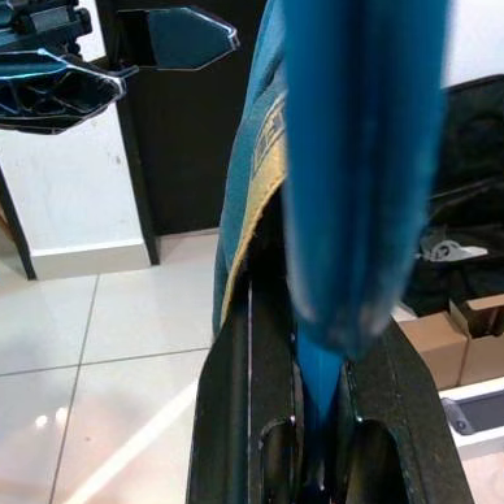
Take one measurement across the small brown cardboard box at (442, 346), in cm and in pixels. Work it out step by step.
Physical size ≈ 12.7 cm
Edges: (425, 317), (459, 374)
Apparent size = √((459 - 425)² + (374 - 317)²) = 66 px
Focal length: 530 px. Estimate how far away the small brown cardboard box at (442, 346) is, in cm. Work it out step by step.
Depth = focal length · physical size / apparent size = 530 · 12.7 / 66 = 102.0 cm
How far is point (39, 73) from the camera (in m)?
0.20
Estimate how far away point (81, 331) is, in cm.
131.6
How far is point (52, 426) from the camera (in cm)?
109.8
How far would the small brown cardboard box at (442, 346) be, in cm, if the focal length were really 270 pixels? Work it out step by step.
Depth = focal length · physical size / apparent size = 270 · 12.7 / 66 = 52.0 cm
